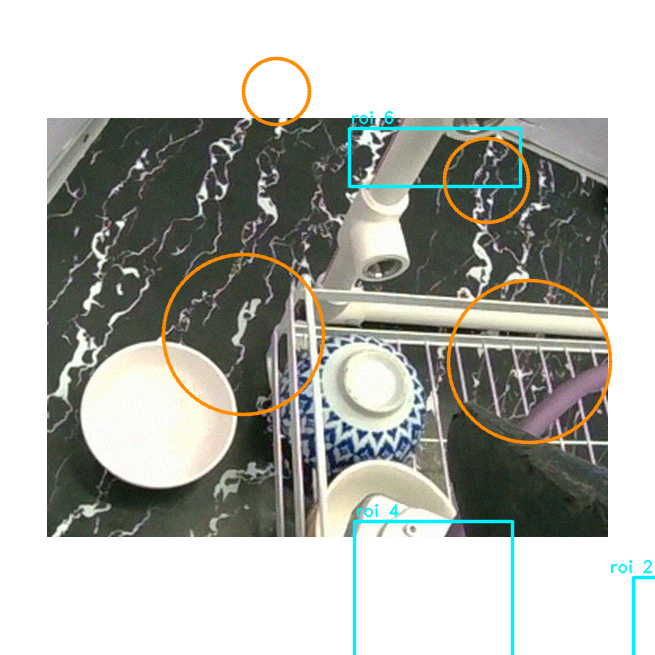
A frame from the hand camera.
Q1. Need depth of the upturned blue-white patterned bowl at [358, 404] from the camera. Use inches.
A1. 18.4

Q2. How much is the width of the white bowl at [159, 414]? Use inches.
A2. 4.4

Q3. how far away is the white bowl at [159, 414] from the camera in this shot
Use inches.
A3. 20.8

